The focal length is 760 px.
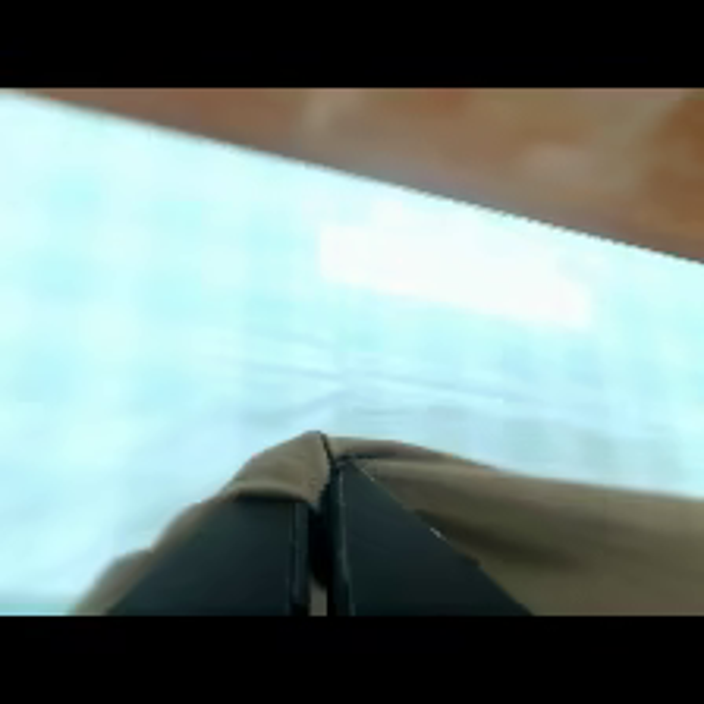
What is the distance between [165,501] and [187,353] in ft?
0.343

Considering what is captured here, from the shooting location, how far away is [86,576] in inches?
17.61

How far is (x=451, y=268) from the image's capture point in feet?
2.189

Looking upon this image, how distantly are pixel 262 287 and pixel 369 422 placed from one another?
132mm

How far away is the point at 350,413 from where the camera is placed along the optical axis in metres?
0.561

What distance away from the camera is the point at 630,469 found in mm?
641

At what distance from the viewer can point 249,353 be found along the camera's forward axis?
0.550 meters

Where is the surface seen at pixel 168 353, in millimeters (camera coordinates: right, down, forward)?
(-111, -7, 525)

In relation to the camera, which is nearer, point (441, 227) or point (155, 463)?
point (155, 463)

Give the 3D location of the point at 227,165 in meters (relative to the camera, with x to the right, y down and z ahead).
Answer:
(-0.082, -0.163, 0.619)

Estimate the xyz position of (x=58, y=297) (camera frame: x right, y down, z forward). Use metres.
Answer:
(-0.183, -0.046, 0.512)

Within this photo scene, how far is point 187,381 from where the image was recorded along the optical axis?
52.1cm

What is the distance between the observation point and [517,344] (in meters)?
0.655

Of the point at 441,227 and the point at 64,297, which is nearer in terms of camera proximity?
the point at 64,297

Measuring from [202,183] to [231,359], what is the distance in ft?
0.511

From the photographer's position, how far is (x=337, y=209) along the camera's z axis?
64.4 cm

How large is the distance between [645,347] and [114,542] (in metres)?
0.517

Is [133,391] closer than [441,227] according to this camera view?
Yes

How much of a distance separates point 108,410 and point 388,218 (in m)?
0.303

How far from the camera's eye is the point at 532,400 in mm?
633

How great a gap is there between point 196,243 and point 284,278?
0.072 m
